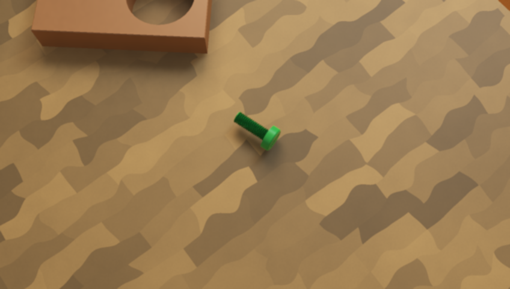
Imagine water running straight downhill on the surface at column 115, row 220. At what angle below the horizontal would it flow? About 0 degrees.
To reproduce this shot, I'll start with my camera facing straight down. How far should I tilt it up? About 19 degrees.
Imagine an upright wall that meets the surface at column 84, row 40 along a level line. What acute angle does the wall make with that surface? About 0 degrees.
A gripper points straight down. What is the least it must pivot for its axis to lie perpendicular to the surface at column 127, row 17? About 0 degrees.
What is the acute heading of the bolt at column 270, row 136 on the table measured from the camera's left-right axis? About 34 degrees.
